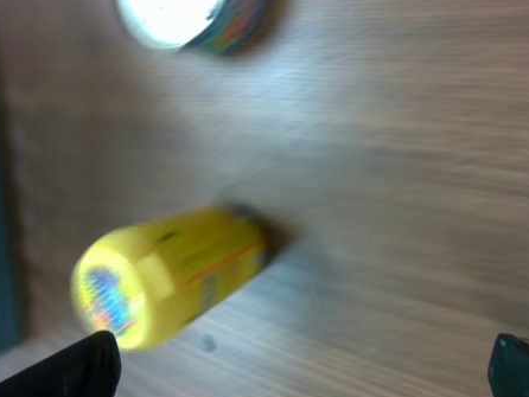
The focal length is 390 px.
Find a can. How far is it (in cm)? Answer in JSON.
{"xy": [161, 269], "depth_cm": 17.1}
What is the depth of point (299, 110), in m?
0.213
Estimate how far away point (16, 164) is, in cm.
33.8
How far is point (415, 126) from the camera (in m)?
0.189
